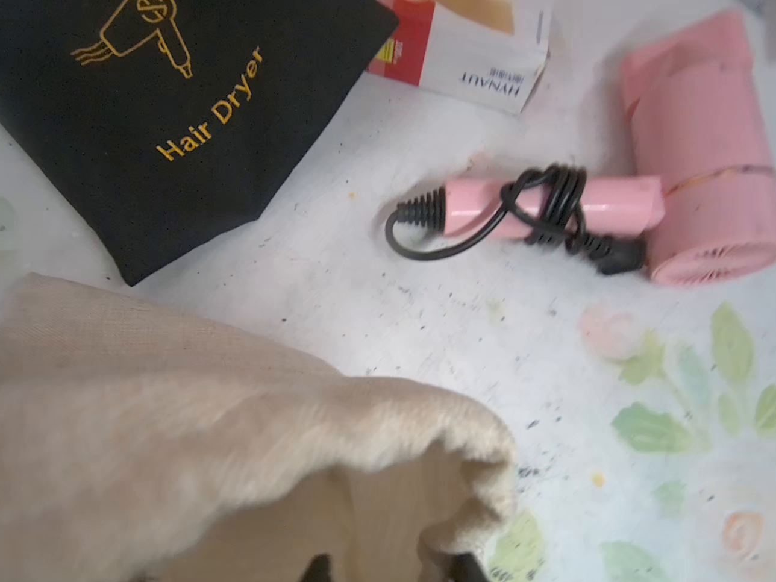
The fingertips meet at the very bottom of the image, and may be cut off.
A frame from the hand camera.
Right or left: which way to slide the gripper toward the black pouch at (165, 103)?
left
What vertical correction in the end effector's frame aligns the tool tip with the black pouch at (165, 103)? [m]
up 0.102 meters
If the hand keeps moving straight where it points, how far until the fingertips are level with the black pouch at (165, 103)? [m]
0.234 meters
